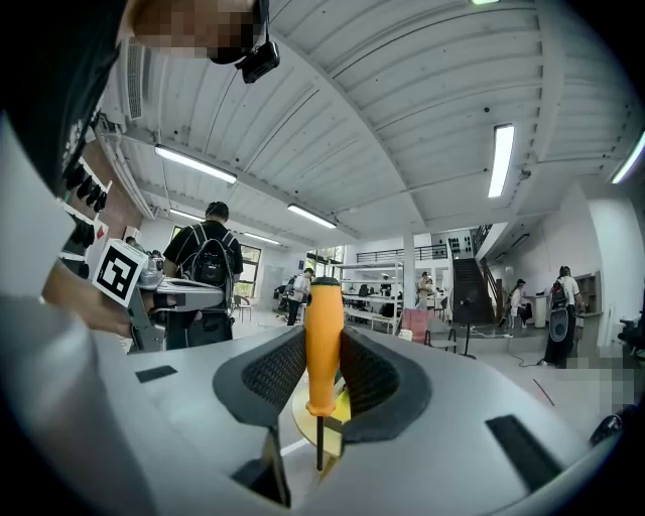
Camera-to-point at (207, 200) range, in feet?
10.9

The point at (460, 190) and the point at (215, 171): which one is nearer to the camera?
point at (215, 171)

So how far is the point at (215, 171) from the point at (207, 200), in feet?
7.3

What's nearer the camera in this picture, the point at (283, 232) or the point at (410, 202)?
point at (410, 202)

